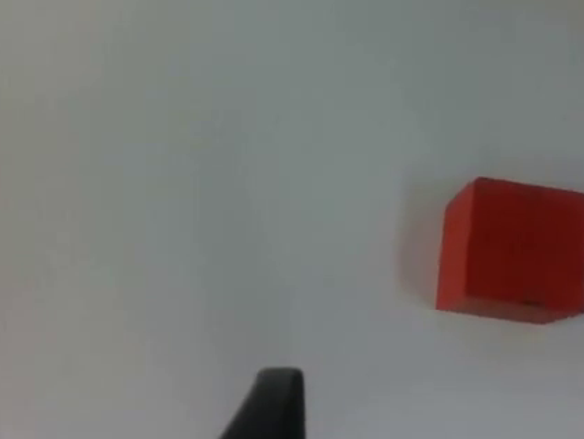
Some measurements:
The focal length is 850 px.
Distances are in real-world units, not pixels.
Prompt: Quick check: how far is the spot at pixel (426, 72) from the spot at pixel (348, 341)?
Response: 13.2 centimeters.

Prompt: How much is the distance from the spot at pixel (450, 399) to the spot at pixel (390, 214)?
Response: 8.5 centimeters.

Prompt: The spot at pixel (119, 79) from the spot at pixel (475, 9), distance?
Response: 17.4 centimeters.

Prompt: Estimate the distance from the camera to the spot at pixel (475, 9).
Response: 41.1 centimeters.

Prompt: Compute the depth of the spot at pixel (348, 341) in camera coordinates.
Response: 37.1 centimeters.

